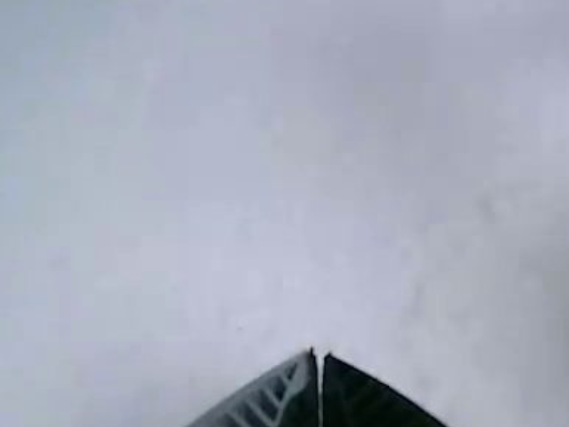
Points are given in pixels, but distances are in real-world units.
### Distance between the spot at x=47, y=62 and the spot at x=134, y=202 please
A rough figure will do. Write numbers in words.
One hundred thirty-one millimetres.

### I'd like the distance from the camera to the spot at x=403, y=262. A rough figure will do. Write numbers in words.
Two hundred thirty-one millimetres.

### What's the straight distance from the spot at x=131, y=367 over to the spot at x=375, y=193? A rough figure will do. Write numbers in words.
One hundred nine millimetres.

